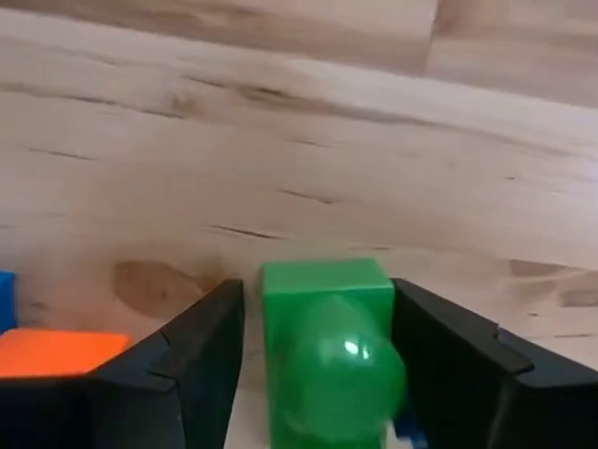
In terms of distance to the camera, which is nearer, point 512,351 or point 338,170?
point 512,351

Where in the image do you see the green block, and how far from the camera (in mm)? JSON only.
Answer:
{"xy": [328, 343], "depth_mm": 78}

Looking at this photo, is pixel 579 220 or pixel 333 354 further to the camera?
pixel 579 220

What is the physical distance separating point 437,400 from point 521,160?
6.9 cm

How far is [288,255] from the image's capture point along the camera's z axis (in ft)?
0.37

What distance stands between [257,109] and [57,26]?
1.93 inches

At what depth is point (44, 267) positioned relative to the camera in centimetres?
10.4

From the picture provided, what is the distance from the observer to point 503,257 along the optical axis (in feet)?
0.39

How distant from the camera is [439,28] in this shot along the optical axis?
10.1 cm

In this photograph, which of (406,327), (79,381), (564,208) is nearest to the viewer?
(79,381)

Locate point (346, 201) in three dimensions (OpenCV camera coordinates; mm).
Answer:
(13, -6, 110)

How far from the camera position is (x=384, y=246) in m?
0.11

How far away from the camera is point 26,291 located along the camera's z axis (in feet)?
0.35

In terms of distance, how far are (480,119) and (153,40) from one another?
0.08 m

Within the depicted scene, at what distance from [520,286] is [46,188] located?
134mm

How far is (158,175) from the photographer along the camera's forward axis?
0.10 metres

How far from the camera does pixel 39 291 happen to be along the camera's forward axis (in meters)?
0.11

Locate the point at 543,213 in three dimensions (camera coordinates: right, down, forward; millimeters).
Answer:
(69, -3, 117)
